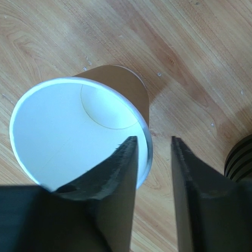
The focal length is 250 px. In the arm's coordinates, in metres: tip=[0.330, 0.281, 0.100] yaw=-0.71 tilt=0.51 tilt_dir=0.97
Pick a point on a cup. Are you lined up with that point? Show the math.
Cup: at (77, 132)
Spot straight below the gripper: (153, 142)
Offset right in the image ≈ -0.068 m
Offset up in the image ≈ -0.018 m (as if seen from straight overhead; perspective puts the point's pixel above the landing spot)
Image right, in the arm's axes = (cos(yaw), sin(yaw)) = (cos(-0.71), sin(-0.71)) = (0.758, -0.652)
Image up, in the arm's axes = (-sin(yaw), cos(yaw)) = (0.652, 0.758)
Move = offset right × image right + offset up × image up = -0.068 × (0.758, -0.652) + (-0.018) × (0.652, 0.758) = (-0.063, 0.031) m
Target = tip + move = (0.330, 0.281) + (-0.063, 0.031) = (0.267, 0.312) m
Length of the move = √((-0.063)² + 0.031²) = 0.070 m
Lined up (within 0.02 m)? 0.070 ≥ 0.02, so no
